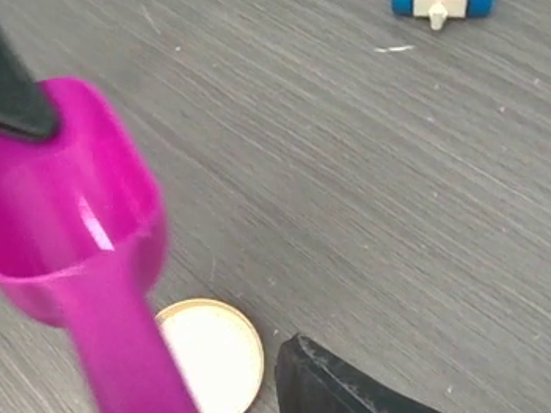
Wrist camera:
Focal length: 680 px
the spot at pixel 375,223 camera distance ... 0.455 meters
the spot at pixel 32,374 depth beyond the spot at pixel 11,231 ... 0.229 meters
measured depth of the spot at pixel 459,361 ... 0.412 meters
dist the spot at pixel 375,223 to the spot at pixel 11,231 ... 0.280 meters
the spot at pixel 175,346 distance from lens ... 0.436 meters
the spot at pixel 445,219 distance from lens ... 0.450 meters
camera range to the spot at pixel 179,255 ... 0.467 meters
